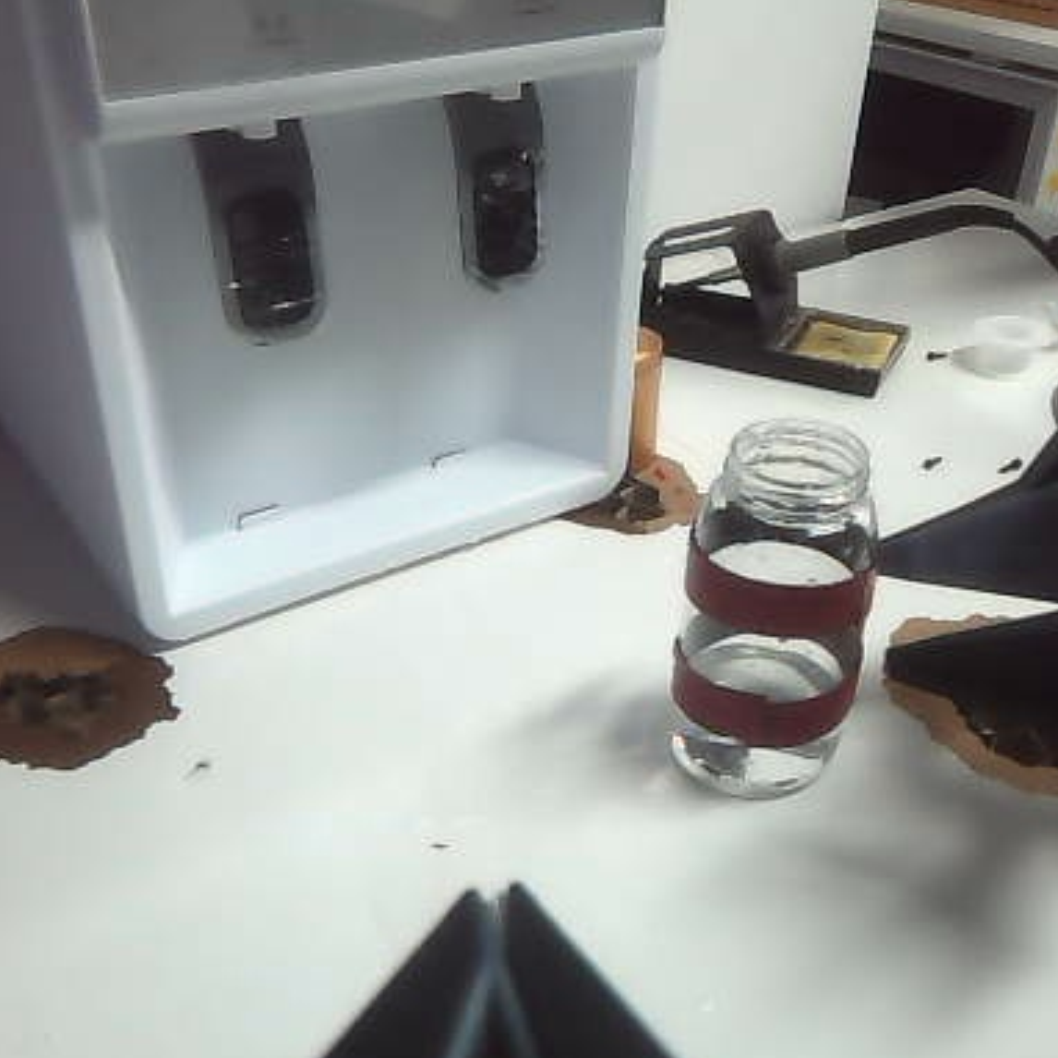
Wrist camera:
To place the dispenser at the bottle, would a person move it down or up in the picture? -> down
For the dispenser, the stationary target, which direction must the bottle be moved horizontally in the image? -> left
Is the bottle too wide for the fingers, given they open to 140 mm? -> no
